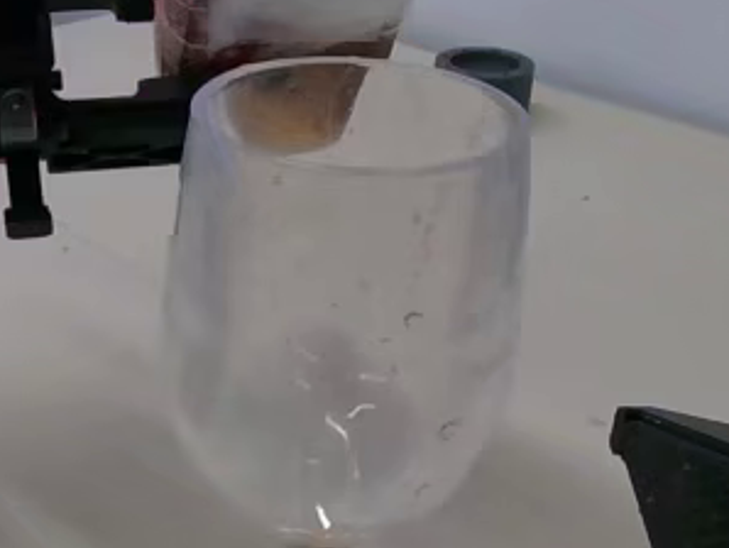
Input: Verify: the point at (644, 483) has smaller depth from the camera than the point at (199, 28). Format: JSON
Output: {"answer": true}
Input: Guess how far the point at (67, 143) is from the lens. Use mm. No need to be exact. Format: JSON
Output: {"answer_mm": 239}
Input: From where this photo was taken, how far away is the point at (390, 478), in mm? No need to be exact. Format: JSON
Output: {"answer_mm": 191}
